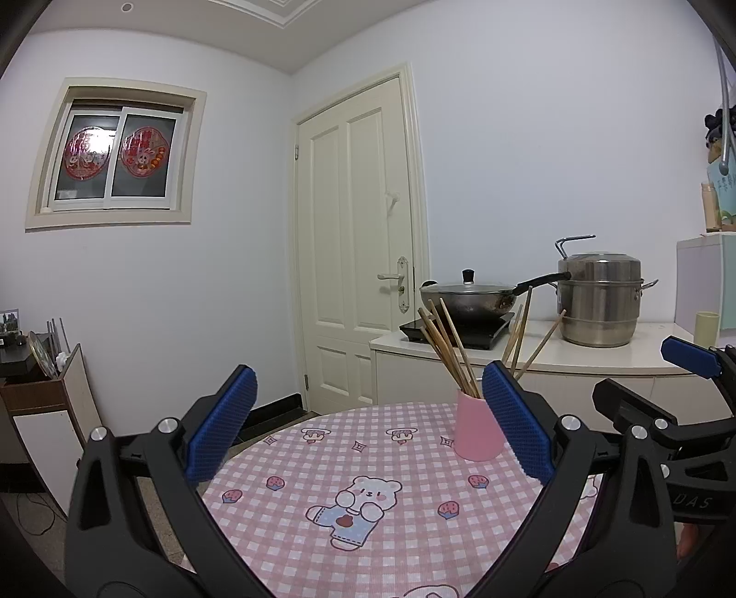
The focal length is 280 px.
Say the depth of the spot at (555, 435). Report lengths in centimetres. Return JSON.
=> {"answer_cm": 6.3}
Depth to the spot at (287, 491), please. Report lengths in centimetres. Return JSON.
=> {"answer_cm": 29.0}
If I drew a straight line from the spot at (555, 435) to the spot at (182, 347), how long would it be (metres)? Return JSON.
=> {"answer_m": 1.629}
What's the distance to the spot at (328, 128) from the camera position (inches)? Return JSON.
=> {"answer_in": 60.7}
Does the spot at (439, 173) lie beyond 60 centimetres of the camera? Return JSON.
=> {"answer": true}
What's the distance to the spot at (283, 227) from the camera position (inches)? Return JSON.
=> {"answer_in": 70.1}
